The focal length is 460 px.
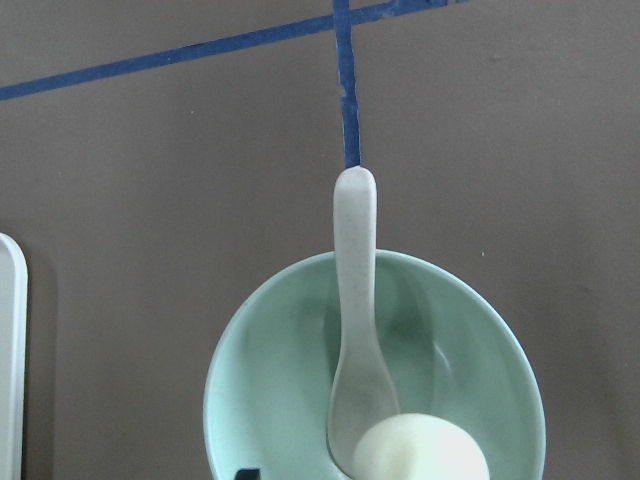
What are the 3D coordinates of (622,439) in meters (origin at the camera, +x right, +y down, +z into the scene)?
(0.138, 0.092, 0.211)

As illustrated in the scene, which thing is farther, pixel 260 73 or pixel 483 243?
pixel 260 73

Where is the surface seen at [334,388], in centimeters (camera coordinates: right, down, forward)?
(0.7, 7.5, 23.0)

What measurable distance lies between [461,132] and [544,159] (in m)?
0.044

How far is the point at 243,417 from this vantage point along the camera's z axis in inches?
8.67

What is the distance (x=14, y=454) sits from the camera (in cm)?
27.6

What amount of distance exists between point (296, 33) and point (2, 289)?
0.823ft

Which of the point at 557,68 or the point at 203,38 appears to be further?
the point at 203,38

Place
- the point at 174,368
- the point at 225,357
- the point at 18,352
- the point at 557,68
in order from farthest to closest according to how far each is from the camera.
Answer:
the point at 18,352
the point at 174,368
the point at 557,68
the point at 225,357

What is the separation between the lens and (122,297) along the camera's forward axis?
0.284 metres

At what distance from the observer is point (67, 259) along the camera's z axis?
0.297m

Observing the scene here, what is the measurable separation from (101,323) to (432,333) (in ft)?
0.652

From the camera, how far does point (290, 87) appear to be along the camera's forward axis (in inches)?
10.81

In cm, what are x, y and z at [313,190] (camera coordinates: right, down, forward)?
(-0.4, -2.7, 26.3)

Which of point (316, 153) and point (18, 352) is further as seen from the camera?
point (18, 352)

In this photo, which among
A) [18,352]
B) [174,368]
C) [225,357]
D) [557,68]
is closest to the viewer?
[225,357]

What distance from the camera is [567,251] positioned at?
227 mm

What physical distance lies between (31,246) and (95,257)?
0.051 metres

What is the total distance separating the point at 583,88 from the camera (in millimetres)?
235

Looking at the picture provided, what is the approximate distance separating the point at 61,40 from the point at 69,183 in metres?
0.105

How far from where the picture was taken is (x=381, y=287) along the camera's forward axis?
0.225 meters

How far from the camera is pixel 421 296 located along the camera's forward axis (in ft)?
0.725

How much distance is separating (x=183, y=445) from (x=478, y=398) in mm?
164
